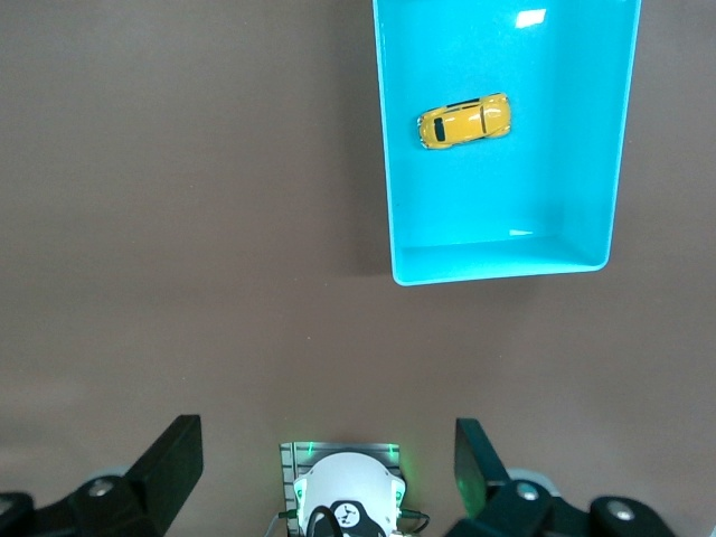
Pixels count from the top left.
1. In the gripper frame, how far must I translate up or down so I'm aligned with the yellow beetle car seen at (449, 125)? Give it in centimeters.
up: 18 cm
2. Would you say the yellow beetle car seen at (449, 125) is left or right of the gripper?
right
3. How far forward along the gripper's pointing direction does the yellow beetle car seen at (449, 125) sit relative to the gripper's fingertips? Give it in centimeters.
~35 cm
